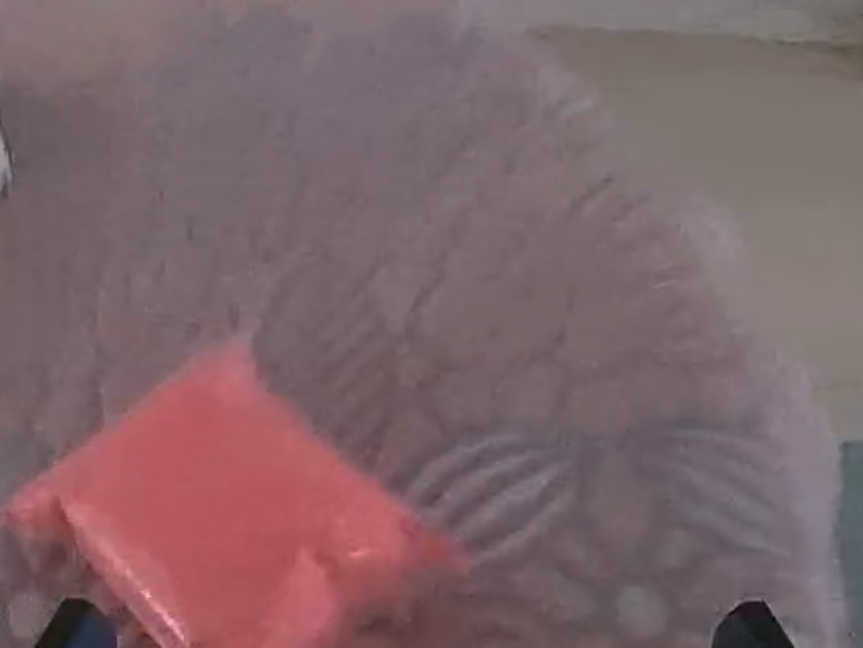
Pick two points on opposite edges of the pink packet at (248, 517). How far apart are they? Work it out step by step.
True size ≈ 4.2 cm
Edge pixels: (133, 630), (327, 441)
Size in pixels = √((327 - 133)² + (630 - 441)²) = 271 px
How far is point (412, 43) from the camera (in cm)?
26.5
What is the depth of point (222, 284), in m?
0.20
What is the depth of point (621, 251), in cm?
20.6
